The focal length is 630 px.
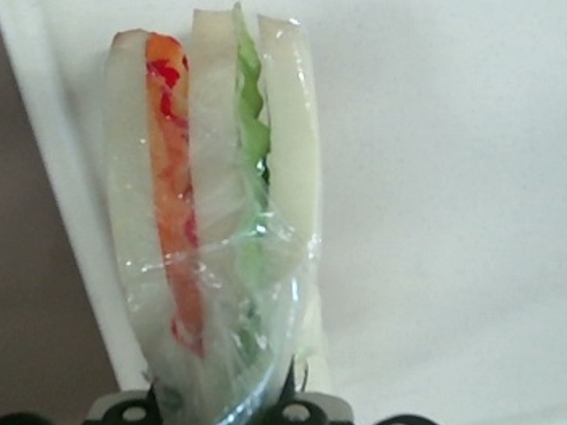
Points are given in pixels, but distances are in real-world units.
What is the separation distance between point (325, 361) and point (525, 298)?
3.32 inches

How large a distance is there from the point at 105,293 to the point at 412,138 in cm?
12.5

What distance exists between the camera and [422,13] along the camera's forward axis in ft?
0.683

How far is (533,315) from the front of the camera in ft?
0.843

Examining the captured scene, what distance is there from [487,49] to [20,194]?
0.566ft

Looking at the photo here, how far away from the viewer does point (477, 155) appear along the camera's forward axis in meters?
0.229

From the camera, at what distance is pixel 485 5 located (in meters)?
0.209

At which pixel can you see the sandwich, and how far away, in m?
(215, 238), 0.125 m

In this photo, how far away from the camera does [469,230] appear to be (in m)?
0.240

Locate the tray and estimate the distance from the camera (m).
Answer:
(519,91), 0.221 m

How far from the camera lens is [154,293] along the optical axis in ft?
0.404

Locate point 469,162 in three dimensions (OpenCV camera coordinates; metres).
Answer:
(0.068, -0.019, 0.230)

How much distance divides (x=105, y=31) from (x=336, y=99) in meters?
0.081

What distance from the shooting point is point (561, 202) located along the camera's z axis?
0.785 feet

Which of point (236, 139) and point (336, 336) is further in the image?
point (336, 336)

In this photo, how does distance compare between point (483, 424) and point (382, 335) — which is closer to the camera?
point (382, 335)

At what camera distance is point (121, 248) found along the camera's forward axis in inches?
4.95

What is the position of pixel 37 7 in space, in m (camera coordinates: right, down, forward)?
(-0.079, -0.066, 0.195)

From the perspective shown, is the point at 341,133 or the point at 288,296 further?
the point at 341,133
